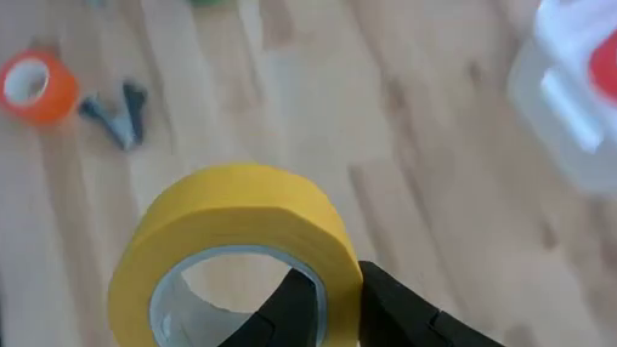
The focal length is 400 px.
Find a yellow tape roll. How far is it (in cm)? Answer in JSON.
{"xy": [241, 204], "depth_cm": 8.6}
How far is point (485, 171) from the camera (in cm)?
31.1
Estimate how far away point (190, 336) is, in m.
0.11
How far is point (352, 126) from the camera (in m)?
0.33
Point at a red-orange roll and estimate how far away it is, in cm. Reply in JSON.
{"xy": [35, 80], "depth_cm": 35.7}
